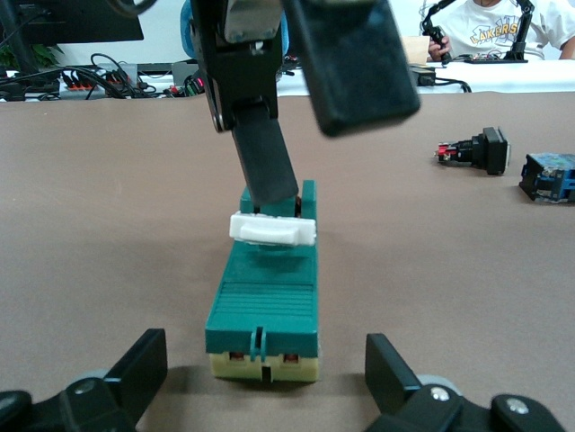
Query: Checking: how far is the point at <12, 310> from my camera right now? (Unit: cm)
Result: Approx. 18.1 centimetres.
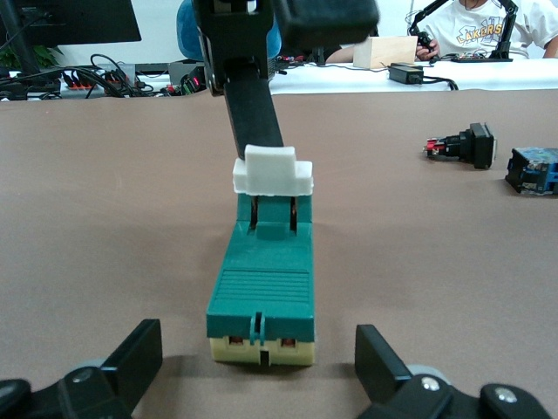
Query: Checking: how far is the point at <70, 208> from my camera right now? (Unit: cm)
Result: Approx. 27.7 centimetres.
